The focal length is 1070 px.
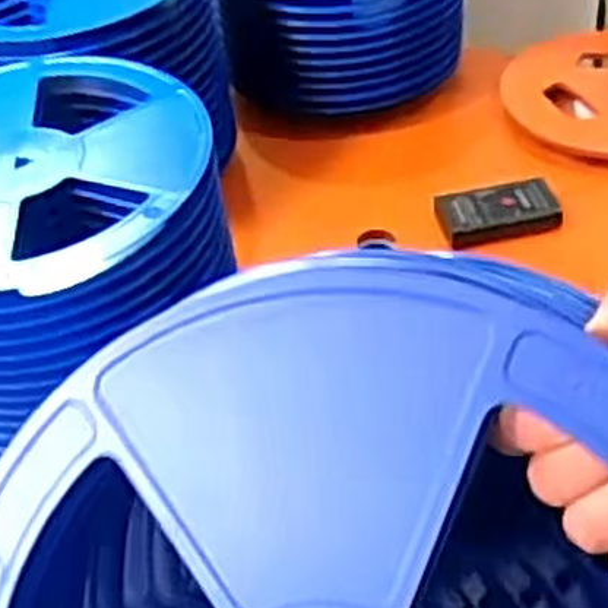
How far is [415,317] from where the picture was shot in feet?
1.159

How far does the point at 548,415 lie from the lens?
1.109 ft

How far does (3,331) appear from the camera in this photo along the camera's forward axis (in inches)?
32.87

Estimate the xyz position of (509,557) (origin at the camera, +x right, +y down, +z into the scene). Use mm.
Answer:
(81, 100, 426)

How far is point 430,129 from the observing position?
1.375 meters

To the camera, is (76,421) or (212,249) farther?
(212,249)

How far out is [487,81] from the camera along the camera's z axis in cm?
141.8

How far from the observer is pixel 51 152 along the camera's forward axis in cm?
90.9

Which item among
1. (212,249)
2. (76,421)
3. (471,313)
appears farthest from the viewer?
(212,249)

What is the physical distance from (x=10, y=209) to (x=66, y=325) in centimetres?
11.1

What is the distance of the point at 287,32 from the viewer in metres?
1.295

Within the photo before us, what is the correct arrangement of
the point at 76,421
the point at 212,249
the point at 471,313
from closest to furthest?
the point at 471,313 < the point at 76,421 < the point at 212,249

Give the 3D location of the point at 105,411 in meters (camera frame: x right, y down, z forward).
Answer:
(-0.073, 0.040, 0.392)

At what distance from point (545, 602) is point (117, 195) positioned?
1.845ft

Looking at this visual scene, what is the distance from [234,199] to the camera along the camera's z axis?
130.9 cm

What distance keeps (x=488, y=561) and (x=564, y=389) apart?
115 mm

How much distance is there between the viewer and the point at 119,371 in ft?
1.279

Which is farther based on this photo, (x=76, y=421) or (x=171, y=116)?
(x=171, y=116)

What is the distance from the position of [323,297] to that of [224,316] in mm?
38

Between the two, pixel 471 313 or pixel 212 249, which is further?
pixel 212 249

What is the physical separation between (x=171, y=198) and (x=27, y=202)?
0.124 meters

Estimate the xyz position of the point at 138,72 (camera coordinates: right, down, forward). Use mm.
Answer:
(-155, -217, 992)
